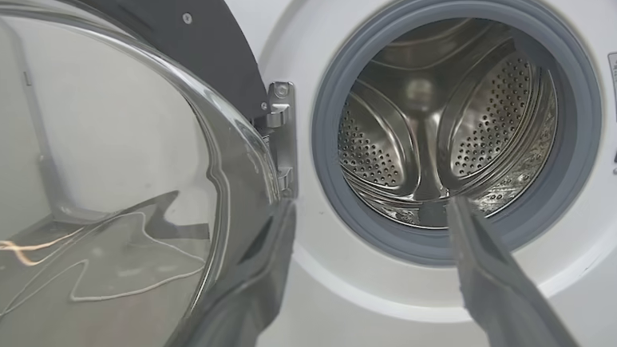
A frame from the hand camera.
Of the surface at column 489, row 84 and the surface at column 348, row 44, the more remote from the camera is the surface at column 489, row 84.
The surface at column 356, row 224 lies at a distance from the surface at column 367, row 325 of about 15.2 centimeters.
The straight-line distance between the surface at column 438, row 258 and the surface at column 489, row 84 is 44.2 centimeters.
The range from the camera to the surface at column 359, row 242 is 51.7 centimeters.
